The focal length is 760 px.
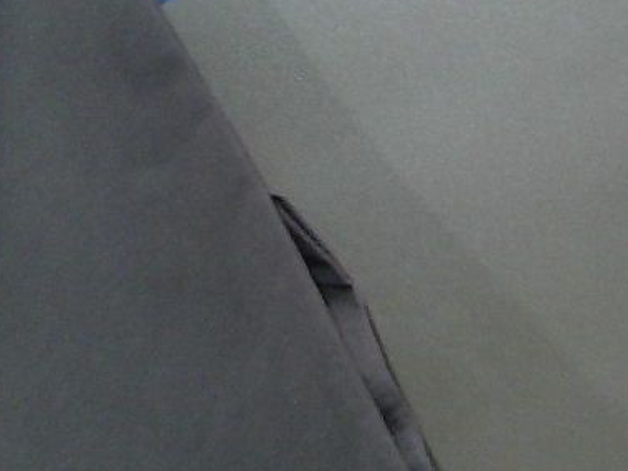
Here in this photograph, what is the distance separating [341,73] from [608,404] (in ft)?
0.36

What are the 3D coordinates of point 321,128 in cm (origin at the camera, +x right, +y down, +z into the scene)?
(0.2, -2.9, 20.8)

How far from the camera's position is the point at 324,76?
20.8 centimetres

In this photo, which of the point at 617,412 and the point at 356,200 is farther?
the point at 356,200

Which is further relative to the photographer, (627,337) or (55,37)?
(55,37)

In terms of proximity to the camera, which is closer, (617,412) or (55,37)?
(617,412)

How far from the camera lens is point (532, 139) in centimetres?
19.2

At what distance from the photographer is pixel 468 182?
0.644ft

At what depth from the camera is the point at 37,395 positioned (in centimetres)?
20.2

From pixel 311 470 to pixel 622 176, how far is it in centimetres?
10.4

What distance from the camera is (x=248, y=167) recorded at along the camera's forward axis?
198 millimetres

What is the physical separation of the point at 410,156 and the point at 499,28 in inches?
1.62

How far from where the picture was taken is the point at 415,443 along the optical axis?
19.3cm

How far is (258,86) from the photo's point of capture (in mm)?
213

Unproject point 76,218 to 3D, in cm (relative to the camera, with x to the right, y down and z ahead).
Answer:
(-6.0, -0.4, 20.2)

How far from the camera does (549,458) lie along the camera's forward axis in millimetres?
187

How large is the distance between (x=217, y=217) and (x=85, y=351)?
4.7cm

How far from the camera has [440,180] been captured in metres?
0.20

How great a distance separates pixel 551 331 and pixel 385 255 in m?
0.05

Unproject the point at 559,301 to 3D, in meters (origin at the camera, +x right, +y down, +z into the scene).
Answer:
(0.062, 0.017, 0.189)

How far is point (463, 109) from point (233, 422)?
0.319 feet
